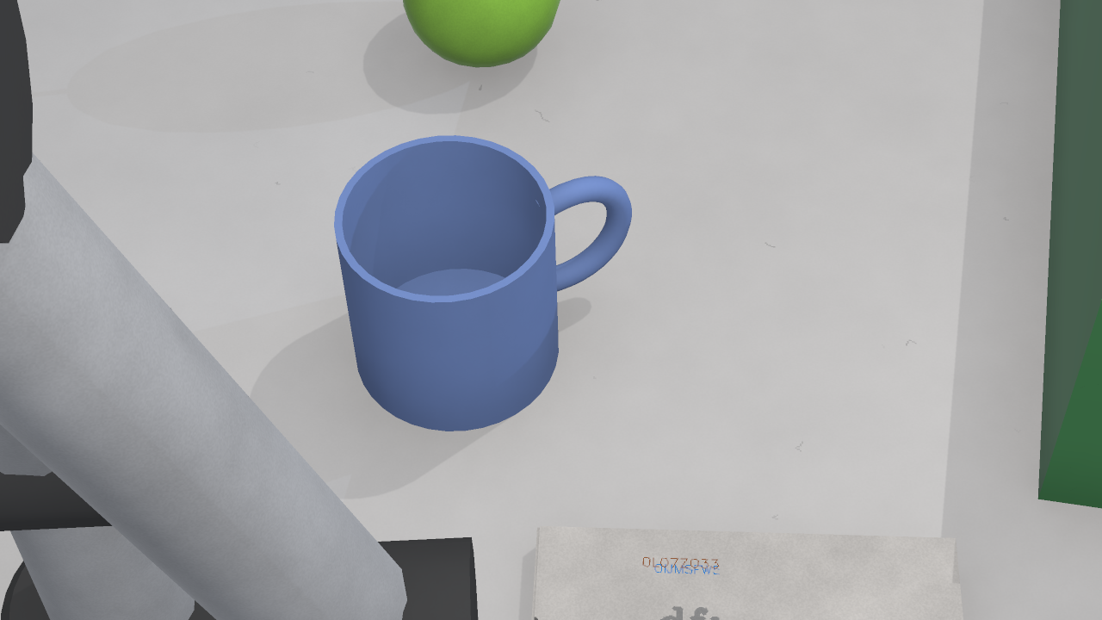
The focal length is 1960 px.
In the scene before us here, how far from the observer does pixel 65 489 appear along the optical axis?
56.5 cm

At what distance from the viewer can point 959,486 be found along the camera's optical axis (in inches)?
29.10

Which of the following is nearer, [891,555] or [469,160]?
[891,555]

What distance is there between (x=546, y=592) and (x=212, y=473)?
0.721ft

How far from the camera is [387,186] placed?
75.2 cm

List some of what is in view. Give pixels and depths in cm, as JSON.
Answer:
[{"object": "mug", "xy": [459, 245], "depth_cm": 79.3}]

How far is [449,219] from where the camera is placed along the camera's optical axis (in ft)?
2.560

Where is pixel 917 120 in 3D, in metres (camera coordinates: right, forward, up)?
(0.160, 0.856, 0.083)

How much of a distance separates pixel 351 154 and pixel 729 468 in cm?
22.6

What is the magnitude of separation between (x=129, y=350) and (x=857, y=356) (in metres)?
0.382

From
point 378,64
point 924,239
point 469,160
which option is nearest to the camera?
point 469,160

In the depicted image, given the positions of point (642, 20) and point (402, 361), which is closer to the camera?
point (402, 361)

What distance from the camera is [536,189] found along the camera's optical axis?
28.93 inches

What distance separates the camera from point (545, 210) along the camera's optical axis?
72.8cm

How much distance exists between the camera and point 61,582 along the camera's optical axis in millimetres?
620

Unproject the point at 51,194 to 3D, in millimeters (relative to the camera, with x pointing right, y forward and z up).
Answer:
(-113, 443, 26)

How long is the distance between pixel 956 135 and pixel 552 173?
17.7 cm

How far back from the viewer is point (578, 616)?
2.273 ft
